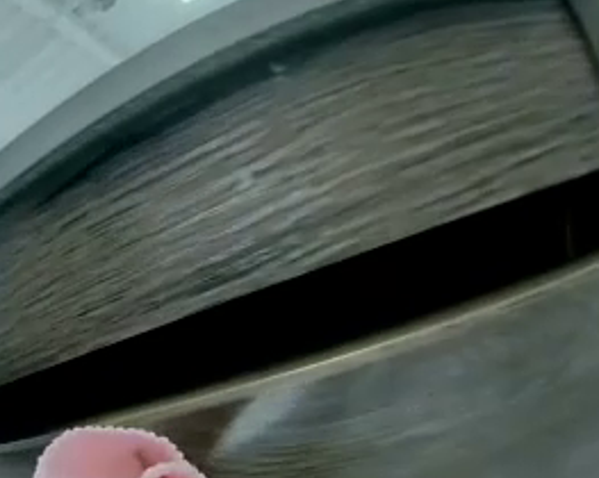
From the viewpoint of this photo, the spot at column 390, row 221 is 3.4 in away.
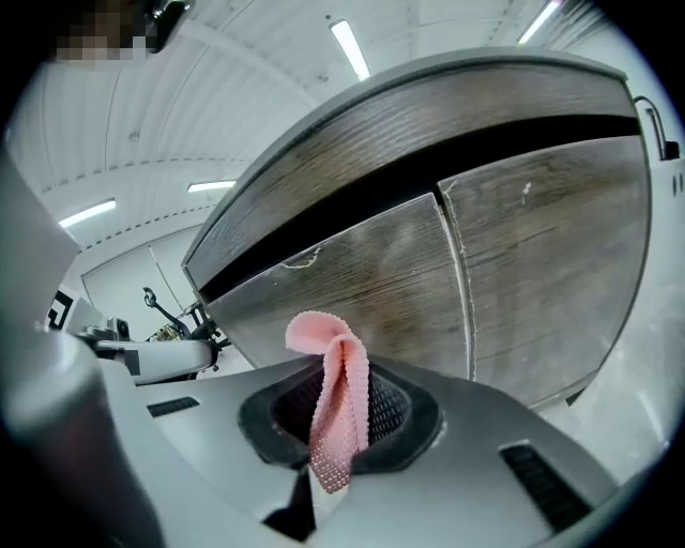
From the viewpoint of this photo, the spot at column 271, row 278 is 6.8 in away.
